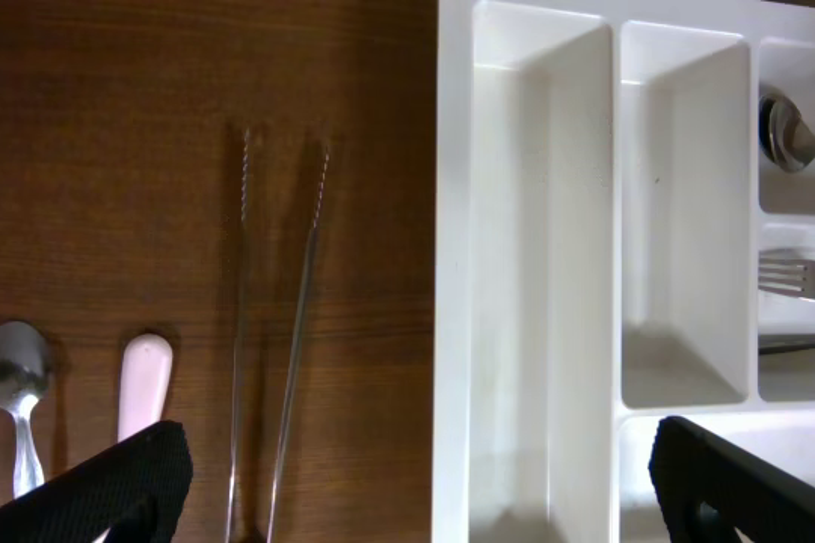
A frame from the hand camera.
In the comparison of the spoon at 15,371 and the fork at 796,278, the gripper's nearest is the spoon.
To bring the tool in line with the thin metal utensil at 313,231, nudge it left.
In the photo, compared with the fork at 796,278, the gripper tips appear lower.
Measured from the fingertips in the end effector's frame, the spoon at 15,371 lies 7.5 inches left, 2.8 inches down and 4.5 inches forward.
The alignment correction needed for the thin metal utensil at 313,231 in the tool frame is 2.3 inches left and 0.9 inches down.
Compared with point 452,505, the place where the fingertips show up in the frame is higher.
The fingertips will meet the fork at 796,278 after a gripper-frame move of 9.2 inches right, 2.5 inches down and 7.9 inches forward.
